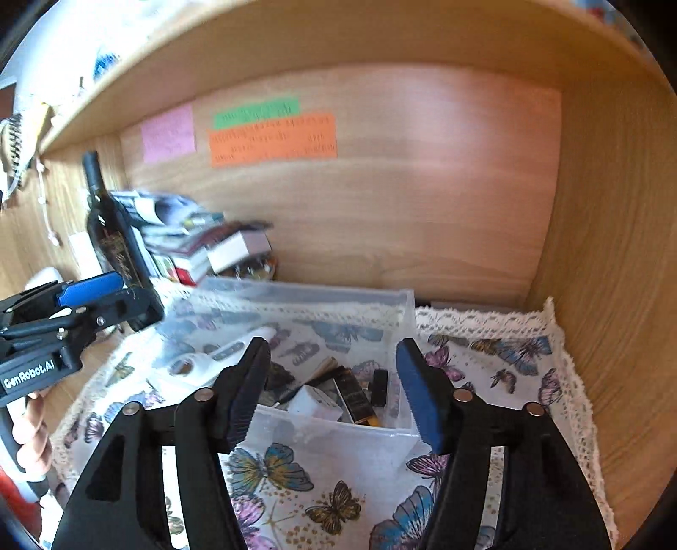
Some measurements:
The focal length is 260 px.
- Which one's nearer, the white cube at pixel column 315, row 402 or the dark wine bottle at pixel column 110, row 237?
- the white cube
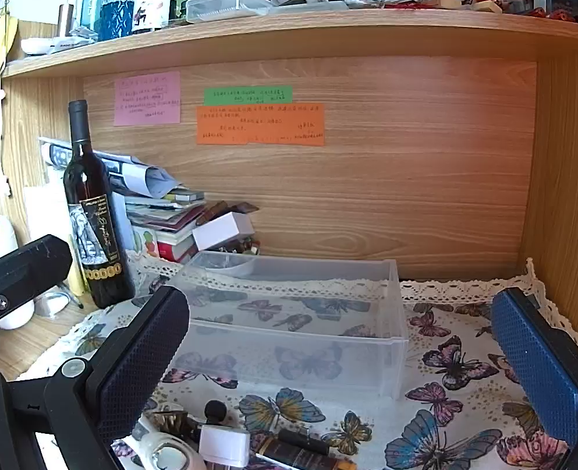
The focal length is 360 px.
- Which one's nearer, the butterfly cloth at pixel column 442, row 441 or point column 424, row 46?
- the butterfly cloth at pixel column 442, row 441
